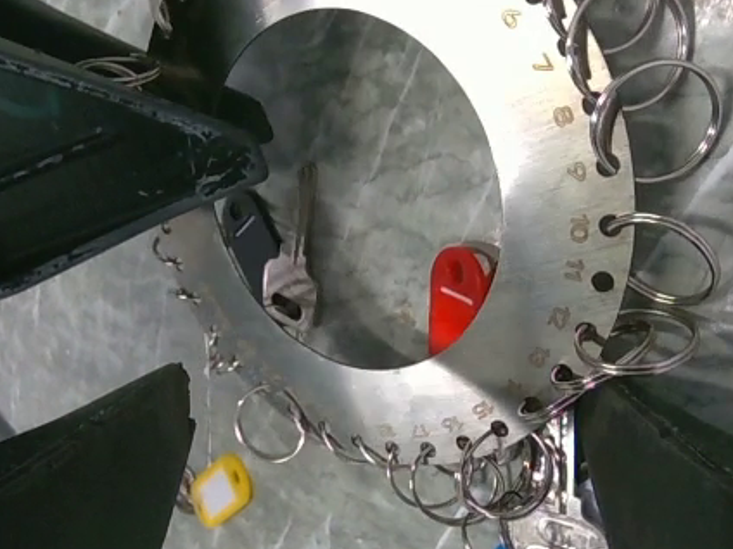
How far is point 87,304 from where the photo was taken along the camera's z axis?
1.169 ft

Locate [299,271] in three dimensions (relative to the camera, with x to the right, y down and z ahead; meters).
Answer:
(-0.020, -0.001, 0.213)

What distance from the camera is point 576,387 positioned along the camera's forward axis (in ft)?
0.46

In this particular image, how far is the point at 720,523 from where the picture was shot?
0.08 metres

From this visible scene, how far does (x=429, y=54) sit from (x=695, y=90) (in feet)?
0.21

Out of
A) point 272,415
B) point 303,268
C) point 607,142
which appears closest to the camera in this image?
point 607,142

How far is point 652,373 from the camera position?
132mm

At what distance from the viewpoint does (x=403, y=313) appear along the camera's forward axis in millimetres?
187

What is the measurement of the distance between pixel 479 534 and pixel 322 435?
51mm

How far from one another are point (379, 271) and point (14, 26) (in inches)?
4.48

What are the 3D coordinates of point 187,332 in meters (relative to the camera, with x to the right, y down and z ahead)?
(-0.073, 0.024, 0.283)

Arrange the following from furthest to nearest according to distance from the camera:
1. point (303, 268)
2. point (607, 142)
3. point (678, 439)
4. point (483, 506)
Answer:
point (303, 268) → point (483, 506) → point (607, 142) → point (678, 439)

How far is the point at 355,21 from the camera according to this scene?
0.18 meters

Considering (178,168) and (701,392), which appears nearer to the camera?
(701,392)

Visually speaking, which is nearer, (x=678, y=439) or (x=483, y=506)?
(x=678, y=439)

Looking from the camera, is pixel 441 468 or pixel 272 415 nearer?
pixel 441 468

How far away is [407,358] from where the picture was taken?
0.19m

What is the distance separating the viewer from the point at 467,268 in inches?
6.27

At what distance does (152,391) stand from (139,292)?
190mm

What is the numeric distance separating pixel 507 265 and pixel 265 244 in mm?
91

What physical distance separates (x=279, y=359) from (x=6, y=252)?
0.07 metres

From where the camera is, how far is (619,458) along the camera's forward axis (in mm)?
118

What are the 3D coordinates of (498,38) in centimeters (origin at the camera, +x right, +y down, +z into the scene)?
(2.6, -4.6, 13.2)
